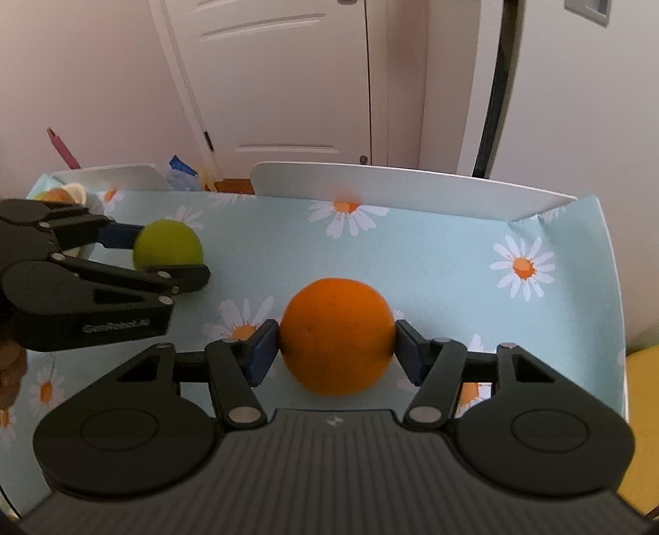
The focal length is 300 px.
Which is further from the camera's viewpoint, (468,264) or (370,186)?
(370,186)

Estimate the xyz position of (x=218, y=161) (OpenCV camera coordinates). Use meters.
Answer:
(-0.569, -0.454, 1.413)

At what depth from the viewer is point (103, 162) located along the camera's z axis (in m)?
0.816

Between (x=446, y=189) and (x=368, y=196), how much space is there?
60 mm

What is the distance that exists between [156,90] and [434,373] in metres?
1.355

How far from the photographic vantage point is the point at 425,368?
0.306 ft

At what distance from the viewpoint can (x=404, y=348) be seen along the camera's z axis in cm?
11.4

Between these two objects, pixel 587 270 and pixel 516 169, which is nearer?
pixel 587 270

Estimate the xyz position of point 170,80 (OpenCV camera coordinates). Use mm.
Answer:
(-691, -733, 1024)

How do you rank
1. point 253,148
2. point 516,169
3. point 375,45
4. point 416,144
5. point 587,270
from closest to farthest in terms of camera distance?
1. point 587,270
2. point 516,169
3. point 375,45
4. point 416,144
5. point 253,148

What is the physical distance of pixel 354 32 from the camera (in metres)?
0.811

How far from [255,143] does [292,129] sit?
20.0 centimetres

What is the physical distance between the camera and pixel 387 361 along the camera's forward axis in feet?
0.411

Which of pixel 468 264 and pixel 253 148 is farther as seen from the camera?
pixel 253 148

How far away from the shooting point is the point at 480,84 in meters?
0.205

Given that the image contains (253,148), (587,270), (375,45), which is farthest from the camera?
(253,148)

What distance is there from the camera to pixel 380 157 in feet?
4.015

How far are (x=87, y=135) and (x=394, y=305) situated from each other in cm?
108.4

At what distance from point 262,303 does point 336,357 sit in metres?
0.097

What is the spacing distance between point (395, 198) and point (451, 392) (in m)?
0.184

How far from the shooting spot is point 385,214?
0.234 metres

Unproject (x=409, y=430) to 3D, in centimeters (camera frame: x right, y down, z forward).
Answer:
(1.5, 3.6, 5.3)

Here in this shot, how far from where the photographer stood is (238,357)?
9.6 centimetres
